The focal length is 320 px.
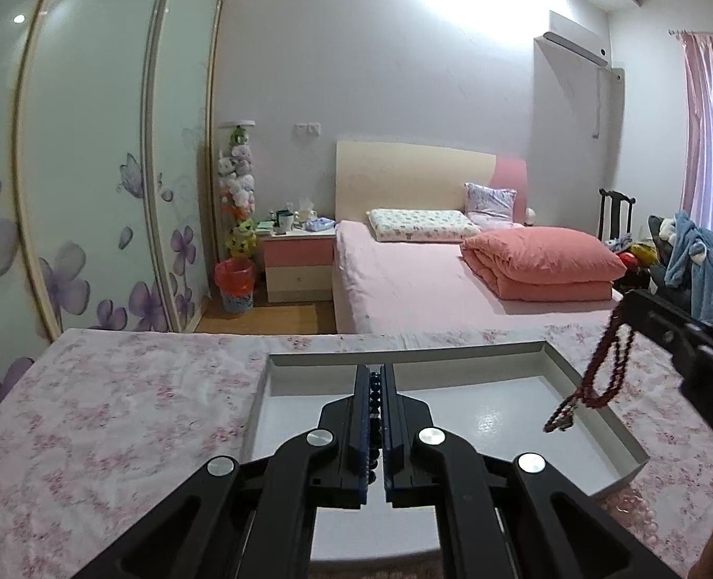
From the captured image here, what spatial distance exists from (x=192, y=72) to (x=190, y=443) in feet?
6.700

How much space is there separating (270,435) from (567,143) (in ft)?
10.069

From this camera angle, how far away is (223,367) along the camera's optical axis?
341 millimetres

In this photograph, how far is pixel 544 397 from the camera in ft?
0.967

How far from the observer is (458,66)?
1879 mm

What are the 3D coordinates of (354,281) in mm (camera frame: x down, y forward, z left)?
(-36, 1374, 7)

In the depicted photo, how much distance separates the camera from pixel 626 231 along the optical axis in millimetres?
2073

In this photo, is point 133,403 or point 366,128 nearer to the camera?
point 133,403

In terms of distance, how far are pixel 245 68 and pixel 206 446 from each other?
234.5 cm

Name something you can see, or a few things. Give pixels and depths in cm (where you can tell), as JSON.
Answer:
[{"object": "dark blue bead bracelet", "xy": [374, 408]}, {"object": "shallow grey tray", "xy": [614, 431], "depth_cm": 21.1}, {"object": "bed", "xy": [428, 289], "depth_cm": 129.9}]

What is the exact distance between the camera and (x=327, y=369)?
0.322 m

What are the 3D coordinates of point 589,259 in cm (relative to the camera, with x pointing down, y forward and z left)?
(-13.5, 113.7, -102.0)

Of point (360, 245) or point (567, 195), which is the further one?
point (567, 195)

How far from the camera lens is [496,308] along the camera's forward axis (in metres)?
1.158

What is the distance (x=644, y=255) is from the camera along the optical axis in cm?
157.8

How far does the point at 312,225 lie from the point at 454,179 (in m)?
1.064

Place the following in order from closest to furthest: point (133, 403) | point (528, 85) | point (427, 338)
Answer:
point (133, 403) → point (427, 338) → point (528, 85)

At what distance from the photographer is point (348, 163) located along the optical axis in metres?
2.055
